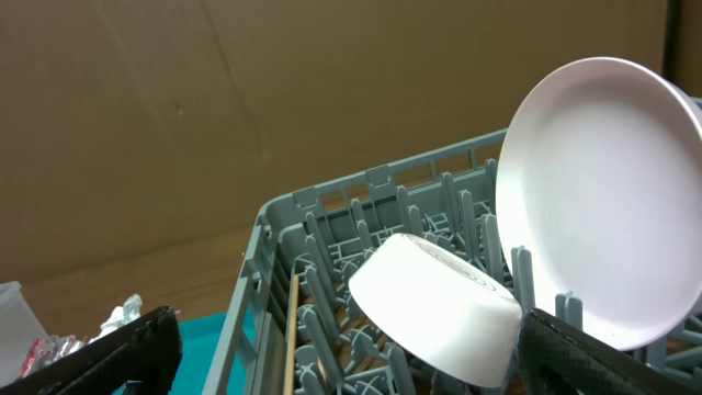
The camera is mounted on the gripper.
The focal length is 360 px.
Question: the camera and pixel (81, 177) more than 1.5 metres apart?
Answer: Nope.

